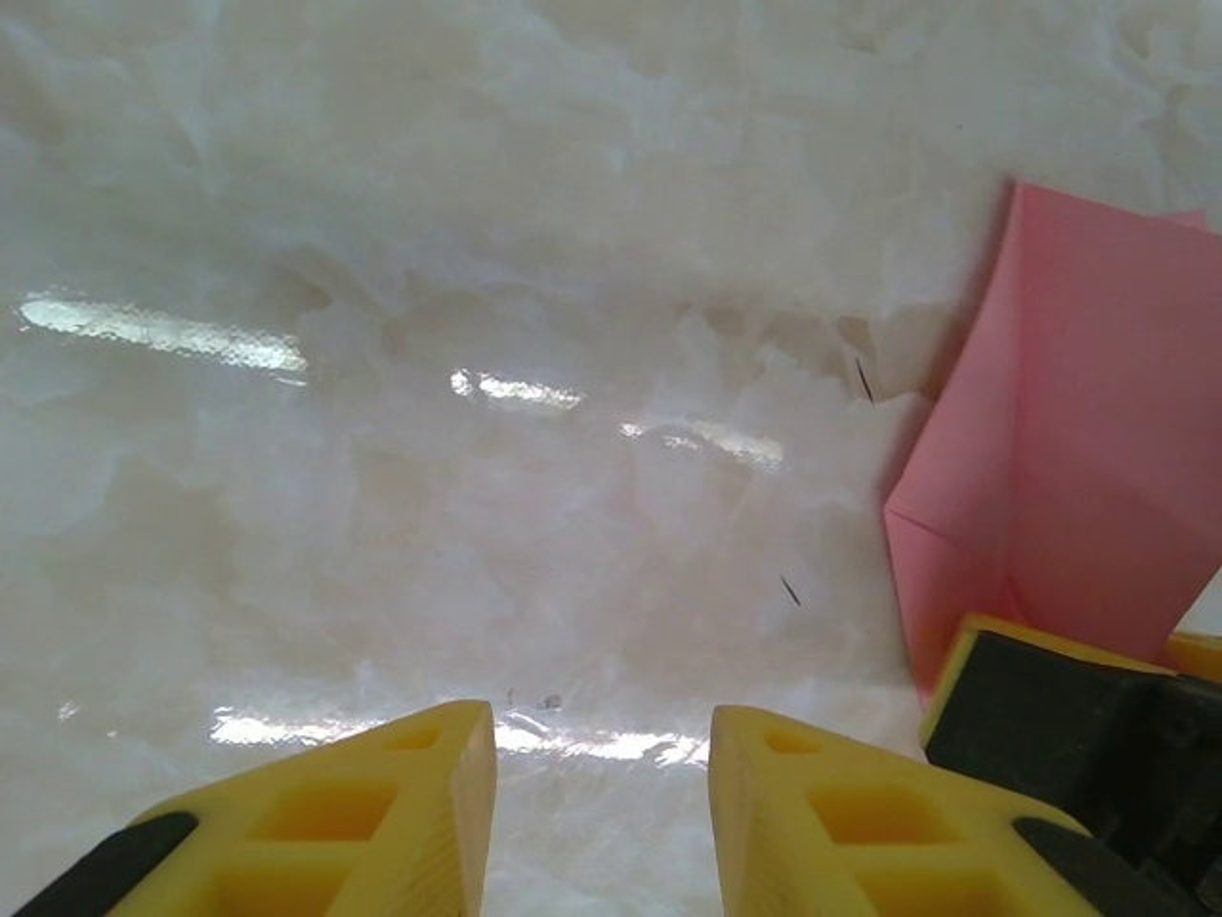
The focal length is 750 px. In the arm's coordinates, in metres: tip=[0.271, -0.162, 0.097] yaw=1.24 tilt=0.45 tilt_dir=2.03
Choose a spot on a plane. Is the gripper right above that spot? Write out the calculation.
Plane: pixel (1077, 440)
Where the gripper would land: (483, 562)
Error right in the image ≈ 0.157 m
Error up in the image ≈ 0.026 m
Image right, in the arm's axes = (cos(yaw), sin(yaw)) = (cos(1.24), sin(1.24)) = (0.325, 0.946)
Image up, in the arm's axes = (-sin(yaw), cos(yaw)) = (-0.946, 0.325)
Move = error right × image right + error up × image up = 0.157 × (0.325, 0.946) + 0.026 × (-0.946, 0.325) = (0.026, 0.157) m
Target = tip + move = (0.271, -0.162) + (0.026, 0.157) = (0.297, -0.005) m
Distance to move = √(0.026² + 0.157²) = 0.159 m
Lined up (within 0.02 m)? 0.159 ≥ 0.02, so no
